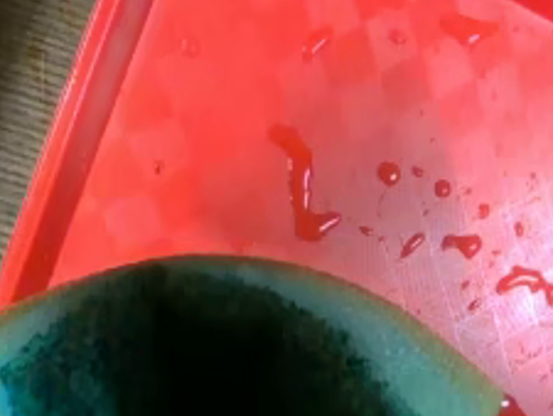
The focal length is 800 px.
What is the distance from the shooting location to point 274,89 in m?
0.186

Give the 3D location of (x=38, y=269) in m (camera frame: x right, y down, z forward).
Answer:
(-0.051, 0.013, 0.168)

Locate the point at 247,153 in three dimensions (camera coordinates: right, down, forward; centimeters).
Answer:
(-0.7, -1.2, 18.8)

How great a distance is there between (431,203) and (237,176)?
0.054 m

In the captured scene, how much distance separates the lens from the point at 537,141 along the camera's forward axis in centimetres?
21.7

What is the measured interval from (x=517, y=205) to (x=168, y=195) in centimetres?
9.7

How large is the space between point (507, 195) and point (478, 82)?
1.28 inches

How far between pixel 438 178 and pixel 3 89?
0.109m

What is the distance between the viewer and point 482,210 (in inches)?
8.50

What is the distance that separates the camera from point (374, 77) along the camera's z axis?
19.5 cm

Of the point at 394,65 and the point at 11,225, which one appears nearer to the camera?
the point at 11,225

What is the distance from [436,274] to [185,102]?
0.274ft

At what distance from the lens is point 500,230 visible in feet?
0.721

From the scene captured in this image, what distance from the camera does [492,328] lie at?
22.7cm

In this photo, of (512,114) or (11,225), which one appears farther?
(512,114)

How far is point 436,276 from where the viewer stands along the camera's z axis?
0.708 ft

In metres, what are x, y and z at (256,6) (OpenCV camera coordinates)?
(-0.005, -0.045, 0.180)

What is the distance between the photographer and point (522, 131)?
21.4 cm

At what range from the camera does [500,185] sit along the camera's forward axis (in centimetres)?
21.6

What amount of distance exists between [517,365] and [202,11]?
137 mm
